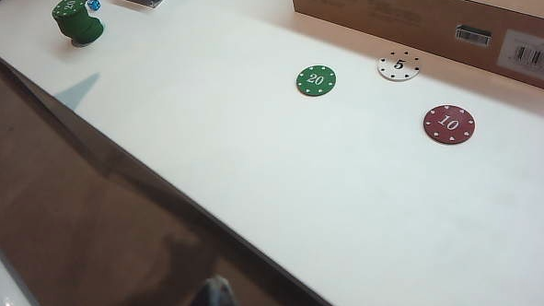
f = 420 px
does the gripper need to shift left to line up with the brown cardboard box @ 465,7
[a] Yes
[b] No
b
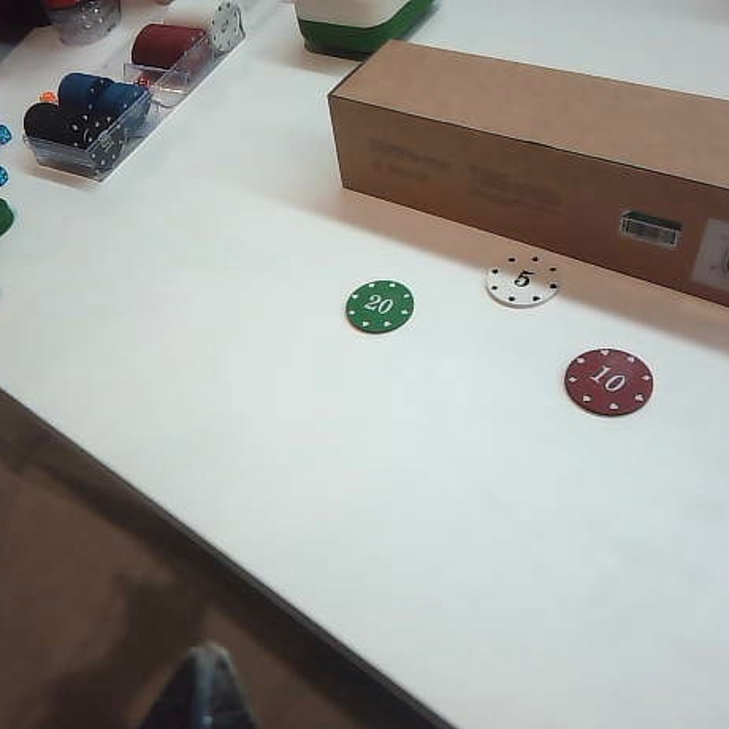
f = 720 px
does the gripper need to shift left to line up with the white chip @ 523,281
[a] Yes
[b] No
b
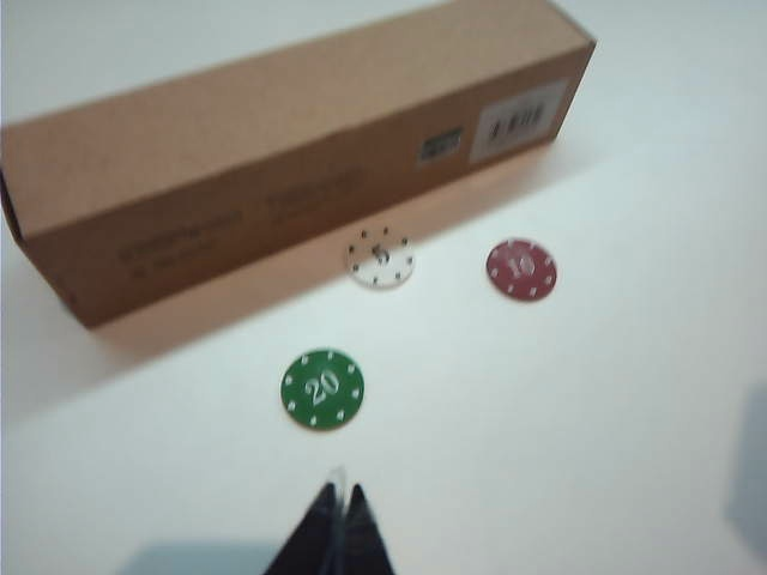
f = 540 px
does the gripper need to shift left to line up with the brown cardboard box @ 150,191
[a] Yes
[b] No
a
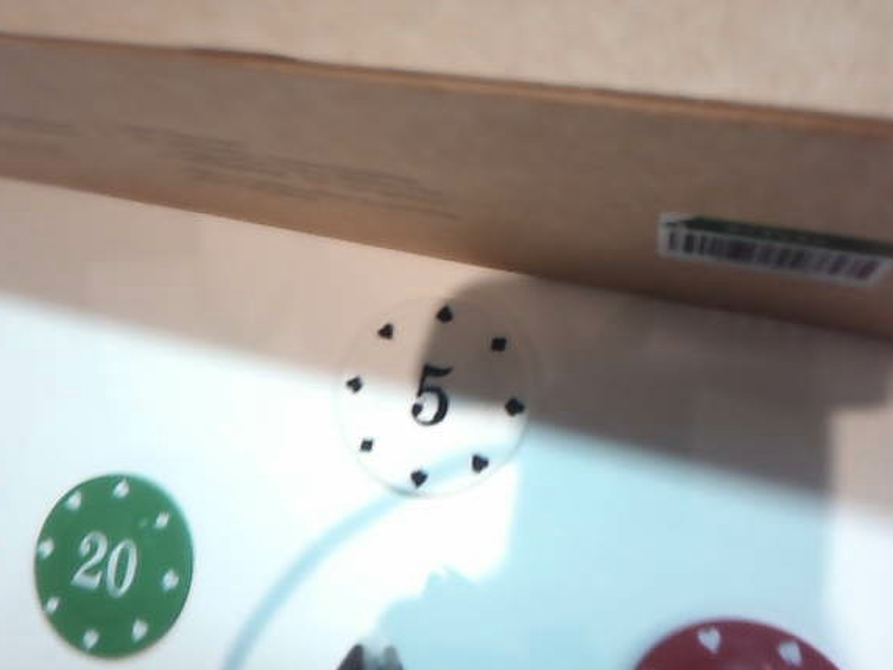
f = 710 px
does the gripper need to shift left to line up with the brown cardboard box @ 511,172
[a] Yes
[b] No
b
